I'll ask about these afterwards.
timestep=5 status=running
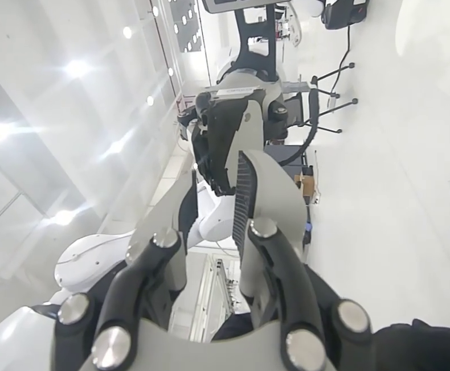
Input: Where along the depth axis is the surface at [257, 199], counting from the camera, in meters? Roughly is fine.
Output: 0.1 meters
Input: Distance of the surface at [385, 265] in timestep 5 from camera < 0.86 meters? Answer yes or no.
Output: no
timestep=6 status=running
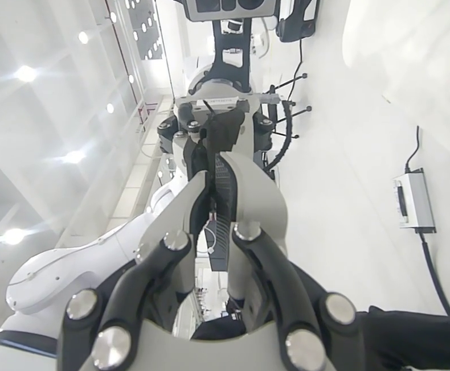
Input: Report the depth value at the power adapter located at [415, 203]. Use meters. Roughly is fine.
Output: 1.1 meters
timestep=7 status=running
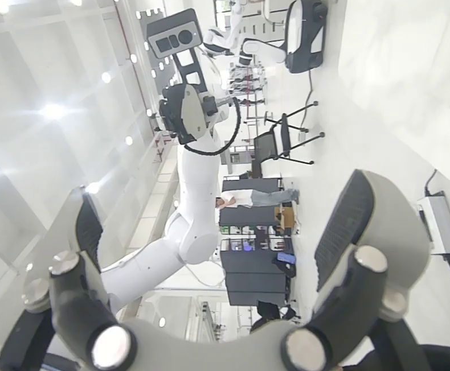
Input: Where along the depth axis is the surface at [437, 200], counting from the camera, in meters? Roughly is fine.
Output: 1.1 meters
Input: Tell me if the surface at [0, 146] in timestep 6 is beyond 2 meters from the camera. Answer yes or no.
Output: yes
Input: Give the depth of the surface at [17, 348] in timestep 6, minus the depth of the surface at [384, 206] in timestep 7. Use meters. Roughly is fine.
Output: 0.3 meters
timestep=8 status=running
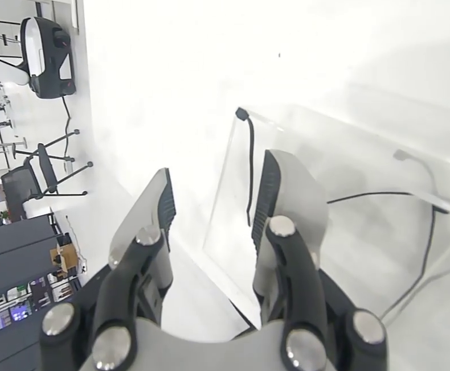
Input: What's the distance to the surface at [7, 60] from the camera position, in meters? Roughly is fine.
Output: 2.3 meters
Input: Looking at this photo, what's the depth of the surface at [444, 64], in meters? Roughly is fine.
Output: 0.1 meters
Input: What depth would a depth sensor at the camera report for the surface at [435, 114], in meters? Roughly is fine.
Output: 0.1 meters
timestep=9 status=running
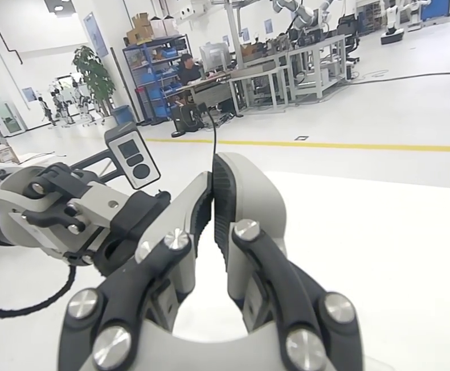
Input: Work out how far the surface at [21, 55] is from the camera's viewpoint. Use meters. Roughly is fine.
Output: 5.6 meters
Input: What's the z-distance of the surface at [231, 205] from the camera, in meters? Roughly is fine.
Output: 0.1 meters
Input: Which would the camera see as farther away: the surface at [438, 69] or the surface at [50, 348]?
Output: the surface at [438, 69]
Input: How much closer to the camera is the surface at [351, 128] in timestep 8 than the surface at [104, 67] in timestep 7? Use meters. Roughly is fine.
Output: 5.2 meters
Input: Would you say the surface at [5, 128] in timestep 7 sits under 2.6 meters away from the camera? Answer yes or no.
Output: no
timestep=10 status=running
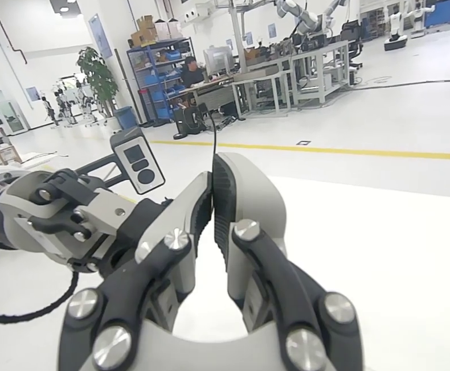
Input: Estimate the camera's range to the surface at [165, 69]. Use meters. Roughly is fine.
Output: 4.8 meters
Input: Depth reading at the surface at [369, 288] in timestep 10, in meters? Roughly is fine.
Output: 0.4 meters
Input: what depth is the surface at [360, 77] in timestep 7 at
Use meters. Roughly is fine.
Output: 0.4 meters
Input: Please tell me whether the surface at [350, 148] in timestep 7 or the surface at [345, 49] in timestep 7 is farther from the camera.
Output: the surface at [350, 148] in timestep 7
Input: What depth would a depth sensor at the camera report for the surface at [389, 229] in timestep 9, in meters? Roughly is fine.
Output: 0.5 meters
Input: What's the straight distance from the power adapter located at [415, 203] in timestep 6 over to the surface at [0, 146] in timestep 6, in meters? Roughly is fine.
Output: 5.2 meters
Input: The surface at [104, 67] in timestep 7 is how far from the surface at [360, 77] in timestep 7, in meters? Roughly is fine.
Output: 6.2 meters
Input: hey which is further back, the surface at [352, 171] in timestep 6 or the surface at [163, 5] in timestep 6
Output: the surface at [163, 5] in timestep 6
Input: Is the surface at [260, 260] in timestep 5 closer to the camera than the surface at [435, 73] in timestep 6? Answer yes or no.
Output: yes
